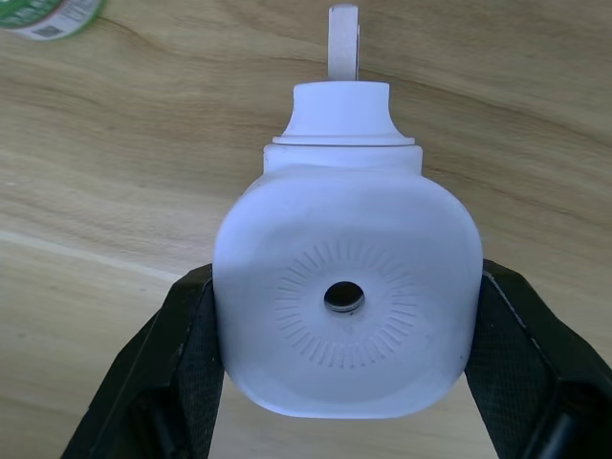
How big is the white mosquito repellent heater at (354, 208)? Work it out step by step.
True size ≈ 7.3 cm
Opposite edges: (327, 417), (371, 82)
Size in the image = √((371 - 327)² + (417 - 82)²) = 338 px
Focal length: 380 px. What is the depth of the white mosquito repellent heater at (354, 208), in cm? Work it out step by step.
Depth = focal length × true size / size in the image = 380 × 7.3 / 338 = 8.2 cm
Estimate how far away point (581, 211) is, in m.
0.119
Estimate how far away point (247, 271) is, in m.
0.077
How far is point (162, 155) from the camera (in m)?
0.123
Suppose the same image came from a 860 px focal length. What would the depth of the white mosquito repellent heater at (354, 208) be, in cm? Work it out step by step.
Depth = focal length × true size / size in the image = 860 × 7.3 / 338 = 18.6 cm
